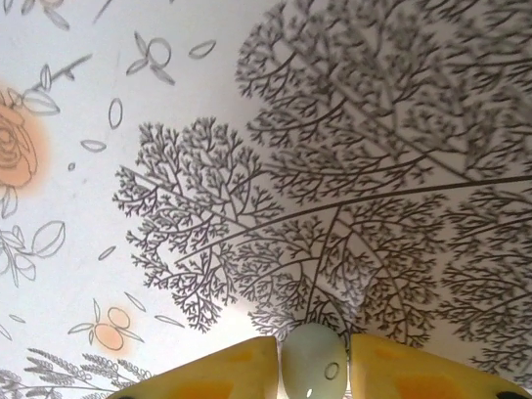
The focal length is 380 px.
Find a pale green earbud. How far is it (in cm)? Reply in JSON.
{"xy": [313, 356], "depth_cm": 9.0}
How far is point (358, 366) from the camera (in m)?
0.080
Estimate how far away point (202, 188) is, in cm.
9.2
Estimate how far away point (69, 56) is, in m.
0.090
